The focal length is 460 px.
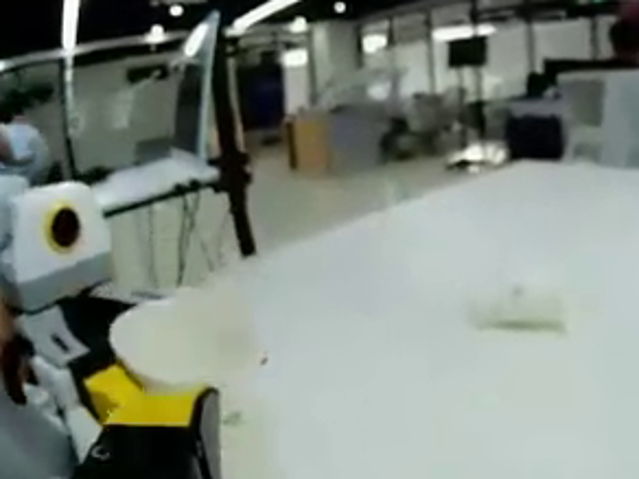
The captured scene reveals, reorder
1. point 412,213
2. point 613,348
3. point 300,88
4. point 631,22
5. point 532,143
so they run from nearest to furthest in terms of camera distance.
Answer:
point 613,348
point 412,213
point 631,22
point 532,143
point 300,88

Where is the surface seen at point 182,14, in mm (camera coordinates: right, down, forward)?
(-2176, -3014, 5900)

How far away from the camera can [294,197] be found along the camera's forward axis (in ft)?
15.63

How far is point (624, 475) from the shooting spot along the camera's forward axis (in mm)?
221

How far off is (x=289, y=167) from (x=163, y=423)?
6242 millimetres

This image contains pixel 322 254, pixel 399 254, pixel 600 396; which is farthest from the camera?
pixel 322 254

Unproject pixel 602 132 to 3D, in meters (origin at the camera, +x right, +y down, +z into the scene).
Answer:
(0.727, -0.279, 1.019)

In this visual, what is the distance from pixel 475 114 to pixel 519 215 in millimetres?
5113

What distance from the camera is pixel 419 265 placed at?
63.6cm

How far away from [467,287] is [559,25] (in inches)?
225.65

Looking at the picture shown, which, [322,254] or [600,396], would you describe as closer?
[600,396]

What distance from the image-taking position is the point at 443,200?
95.3cm

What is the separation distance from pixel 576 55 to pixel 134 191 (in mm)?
5761

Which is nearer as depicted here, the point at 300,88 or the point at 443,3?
the point at 443,3

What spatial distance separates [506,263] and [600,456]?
14.37 inches

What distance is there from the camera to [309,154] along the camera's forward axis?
18.991 ft

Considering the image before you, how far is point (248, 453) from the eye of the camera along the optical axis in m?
0.34

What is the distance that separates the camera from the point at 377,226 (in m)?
0.84

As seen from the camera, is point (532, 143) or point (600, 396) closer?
point (600, 396)

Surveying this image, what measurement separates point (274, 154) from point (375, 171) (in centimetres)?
162.4

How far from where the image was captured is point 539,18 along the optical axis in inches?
192.20

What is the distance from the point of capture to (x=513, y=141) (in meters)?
4.43

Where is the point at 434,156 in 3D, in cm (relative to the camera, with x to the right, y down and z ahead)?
(144.6, -105.8, 569.3)
